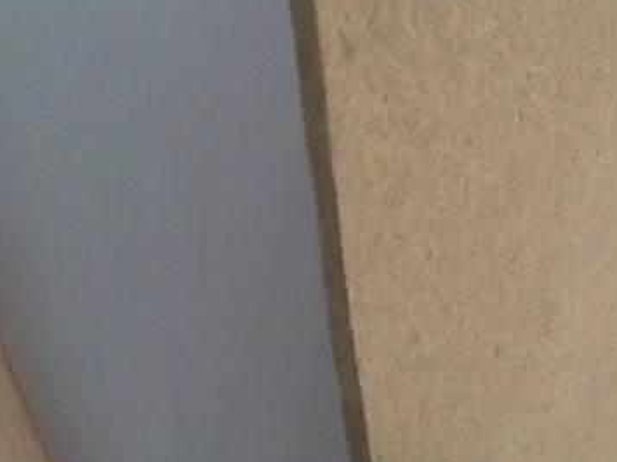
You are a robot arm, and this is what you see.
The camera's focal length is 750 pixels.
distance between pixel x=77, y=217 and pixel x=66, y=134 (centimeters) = 2
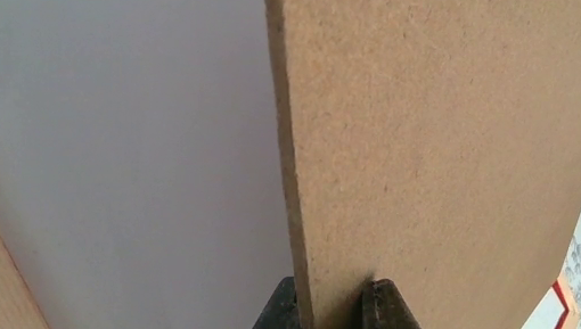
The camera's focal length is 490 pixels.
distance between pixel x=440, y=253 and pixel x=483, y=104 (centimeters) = 4
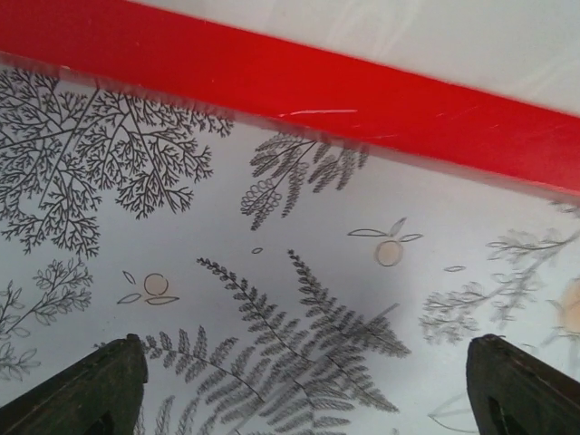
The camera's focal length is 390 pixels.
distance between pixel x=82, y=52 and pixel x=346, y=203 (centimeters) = 9
